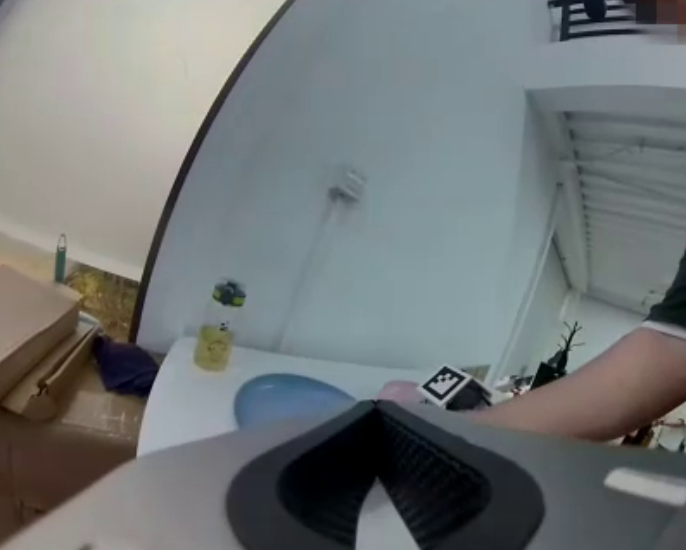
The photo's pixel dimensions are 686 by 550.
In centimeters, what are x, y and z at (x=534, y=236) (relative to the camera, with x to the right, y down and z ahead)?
(147.8, -31.0, 168.4)

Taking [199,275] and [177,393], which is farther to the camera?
[199,275]

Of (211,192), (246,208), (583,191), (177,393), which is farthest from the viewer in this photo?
(583,191)

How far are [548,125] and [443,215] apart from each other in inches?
51.79

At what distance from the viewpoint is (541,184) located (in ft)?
5.102

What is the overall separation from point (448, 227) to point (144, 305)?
1030 millimetres

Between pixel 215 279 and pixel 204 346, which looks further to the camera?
pixel 215 279

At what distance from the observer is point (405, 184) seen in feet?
2.694

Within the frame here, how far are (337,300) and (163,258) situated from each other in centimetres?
47.6

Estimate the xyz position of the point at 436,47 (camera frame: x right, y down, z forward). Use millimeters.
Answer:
(309, -829, 724)

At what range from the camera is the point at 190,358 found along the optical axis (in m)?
0.485

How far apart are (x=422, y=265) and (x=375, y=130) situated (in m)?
0.521

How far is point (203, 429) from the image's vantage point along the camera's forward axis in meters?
0.323

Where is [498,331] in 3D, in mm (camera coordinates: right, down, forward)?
(1132, 420, 1680)

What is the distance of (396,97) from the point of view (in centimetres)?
70.8

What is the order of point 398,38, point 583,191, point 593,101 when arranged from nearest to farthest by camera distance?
point 398,38, point 593,101, point 583,191

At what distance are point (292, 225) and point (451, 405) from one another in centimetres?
53.4

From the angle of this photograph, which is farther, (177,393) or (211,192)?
(211,192)

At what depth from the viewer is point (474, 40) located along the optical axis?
81.1cm

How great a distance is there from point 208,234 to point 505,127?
1417 millimetres

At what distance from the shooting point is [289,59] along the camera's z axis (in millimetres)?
513

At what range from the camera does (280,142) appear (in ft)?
1.897

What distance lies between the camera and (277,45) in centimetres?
48.5
